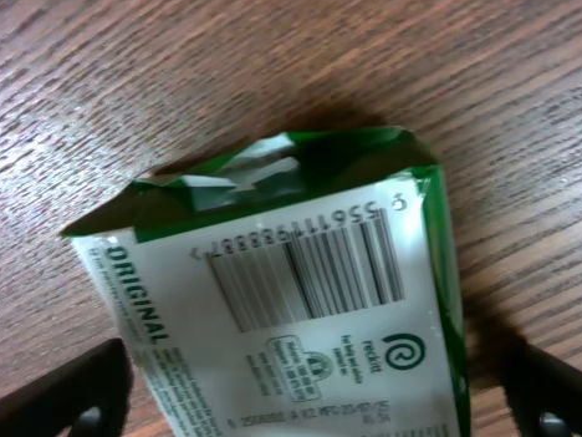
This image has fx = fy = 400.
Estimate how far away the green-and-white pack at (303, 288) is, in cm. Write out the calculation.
Actual size ≈ 5.4 cm
Endpoints: (108, 304), (456, 277)
Apparent size = sqrt((456 - 108)^2 + (304 - 277)^2) = 349 px
Depth = focal length * actual size / apparent size = 400 * 5.4 / 349 = 6.2 cm
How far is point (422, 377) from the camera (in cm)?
6.5
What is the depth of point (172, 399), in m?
0.069
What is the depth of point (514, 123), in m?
0.073
